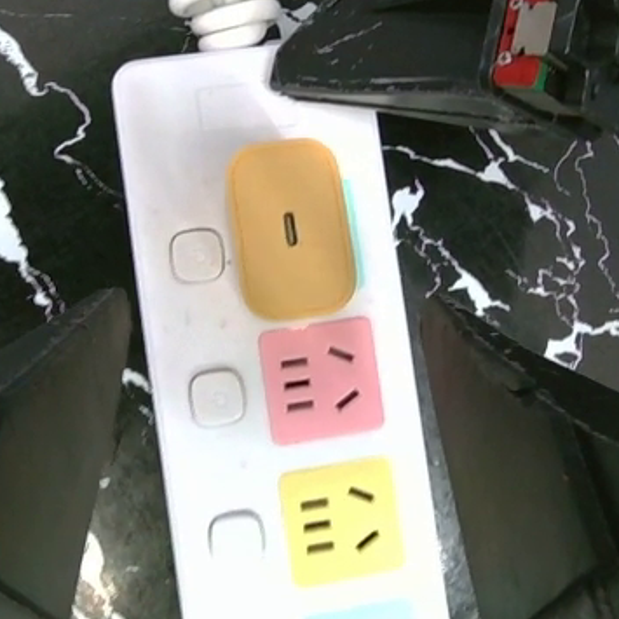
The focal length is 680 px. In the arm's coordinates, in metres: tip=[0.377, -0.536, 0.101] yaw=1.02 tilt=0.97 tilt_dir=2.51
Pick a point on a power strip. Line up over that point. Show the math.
Power strip: pixel (278, 347)
Spot straight below the gripper: (258, 311)
Gap right in the picture ≈ 0.006 m
Gap up in the picture ≈ -0.010 m
Picture right, in the arm's axes = (cos(yaw), sin(yaw)) = (cos(1.02), sin(1.02)) = (0.523, 0.852)
Picture up, in the arm's axes = (-sin(yaw), cos(yaw)) = (-0.852, 0.523)
Move = gap right · picture right + gap up · picture up = 0.006 · (0.523, 0.852) + (-0.010) · (-0.852, 0.523) = (0.012, 0.000) m
New position = tip + move = (0.377, -0.536) + (0.012, 0.000) = (0.389, -0.536) m
Distance to move = √(0.012² + 0.000²) = 0.012 m
Lined up already (within 0.02 m)? 0.012 < 0.02, so yes
